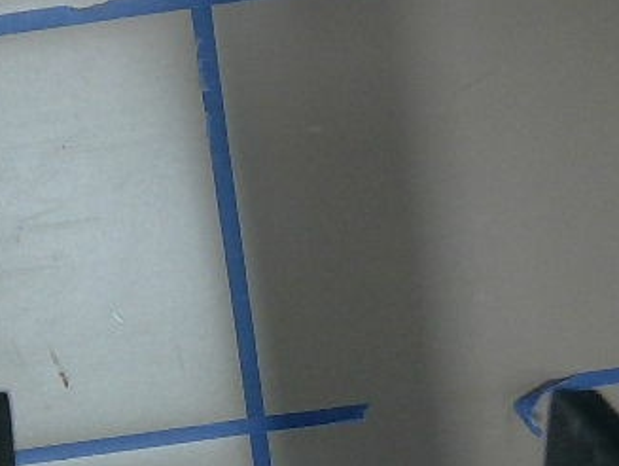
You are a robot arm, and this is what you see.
**Question:** the depth at the point at 506,334 in centimeters? Leave out the unit.
**Answer:** 49.8

**Question:** the depth at the point at 597,296 in centimeters? Leave out the unit.
**Answer:** 49.6

**Question:** the depth at the point at 358,2 in centimeters? Leave out the unit.
**Answer:** 42.4

**Question:** the depth at the point at 339,266 in centimeters? Leave out the unit.
**Answer:** 47.1

